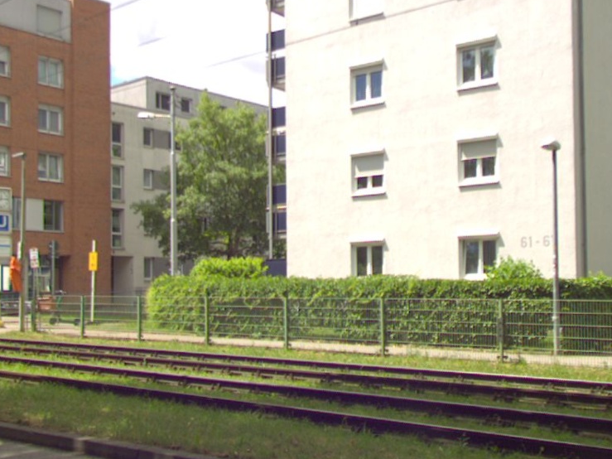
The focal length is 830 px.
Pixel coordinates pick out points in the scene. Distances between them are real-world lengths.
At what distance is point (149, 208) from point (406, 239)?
83.0ft

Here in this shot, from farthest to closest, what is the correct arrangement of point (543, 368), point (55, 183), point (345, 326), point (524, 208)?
1. point (55, 183)
2. point (524, 208)
3. point (345, 326)
4. point (543, 368)

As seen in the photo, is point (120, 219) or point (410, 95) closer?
point (410, 95)

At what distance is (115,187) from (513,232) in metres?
35.5

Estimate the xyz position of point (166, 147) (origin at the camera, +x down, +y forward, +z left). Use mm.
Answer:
(-5472, 56974, 9616)

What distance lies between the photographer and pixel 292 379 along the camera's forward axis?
13.1m

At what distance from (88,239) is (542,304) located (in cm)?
3825

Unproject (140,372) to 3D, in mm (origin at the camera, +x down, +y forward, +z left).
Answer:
(2275, 13384, 2726)

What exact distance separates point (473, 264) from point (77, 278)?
30.9m

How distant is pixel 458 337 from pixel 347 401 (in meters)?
7.03

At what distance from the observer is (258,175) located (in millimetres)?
46963

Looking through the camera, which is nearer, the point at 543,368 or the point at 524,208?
the point at 543,368

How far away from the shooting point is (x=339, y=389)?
35.3 ft

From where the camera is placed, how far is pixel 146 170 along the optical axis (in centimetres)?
5550

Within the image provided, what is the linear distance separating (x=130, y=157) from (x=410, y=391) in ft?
149

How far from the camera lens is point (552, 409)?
32.3 ft

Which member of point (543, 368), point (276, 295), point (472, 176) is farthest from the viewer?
point (472, 176)

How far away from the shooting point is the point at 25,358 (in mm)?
17249

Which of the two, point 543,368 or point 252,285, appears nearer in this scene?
point 543,368

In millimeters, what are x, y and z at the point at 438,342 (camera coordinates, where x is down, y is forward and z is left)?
(2308, 17301, -2768)

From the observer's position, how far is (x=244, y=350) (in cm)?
1749

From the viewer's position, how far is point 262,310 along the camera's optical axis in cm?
2057

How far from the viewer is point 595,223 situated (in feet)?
77.2
